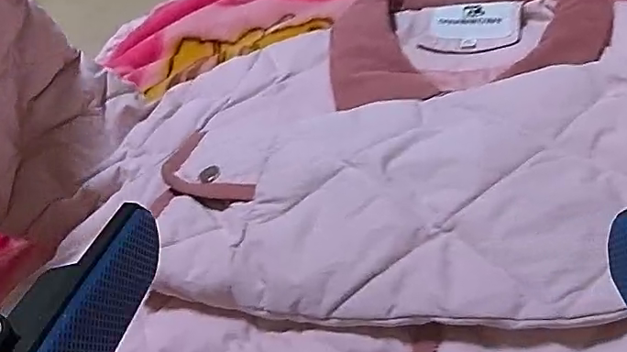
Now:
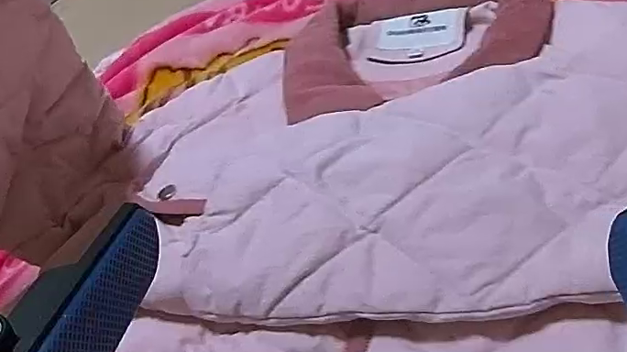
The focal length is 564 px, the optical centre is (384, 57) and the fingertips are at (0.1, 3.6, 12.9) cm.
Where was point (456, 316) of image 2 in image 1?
[536, 323]
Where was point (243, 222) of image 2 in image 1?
[299, 212]
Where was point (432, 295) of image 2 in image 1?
[513, 301]
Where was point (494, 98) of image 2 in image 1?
[566, 98]
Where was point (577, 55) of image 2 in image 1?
out of view
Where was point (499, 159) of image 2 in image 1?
[575, 162]
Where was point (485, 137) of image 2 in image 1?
[559, 138]
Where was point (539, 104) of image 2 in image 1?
[613, 108]
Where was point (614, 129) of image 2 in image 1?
out of view
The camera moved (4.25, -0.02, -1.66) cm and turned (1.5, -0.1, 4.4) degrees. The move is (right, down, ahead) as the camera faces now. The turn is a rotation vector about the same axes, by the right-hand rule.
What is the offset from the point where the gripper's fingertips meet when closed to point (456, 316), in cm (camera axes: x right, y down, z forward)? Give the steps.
In image 1: (536, 323)
Lens distortion: too large to triangulate
Estimated depth ≈ 22.6 cm
Right of the camera ≈ 3.1 cm
Down from the camera ≈ 11.3 cm
From the fingertips = (right, down, depth) − fingertips = (3.1, 11.3, 22.6) − (0.1, 3.6, 12.9) = (3.0, 7.7, 9.7) cm
Between the fingers? no
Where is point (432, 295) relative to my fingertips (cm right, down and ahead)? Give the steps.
In image 1: (513, 301)
Lens distortion: too large to triangulate
Estimated depth ≈ 23.1 cm
Right of the camera ≈ 2.1 cm
Down from the camera ≈ 10.4 cm
From the fingertips = (right, down, depth) − fingertips = (2.1, 10.4, 23.1) − (0.1, 3.6, 12.9) = (2.0, 6.8, 10.2) cm
Between the fingers? no
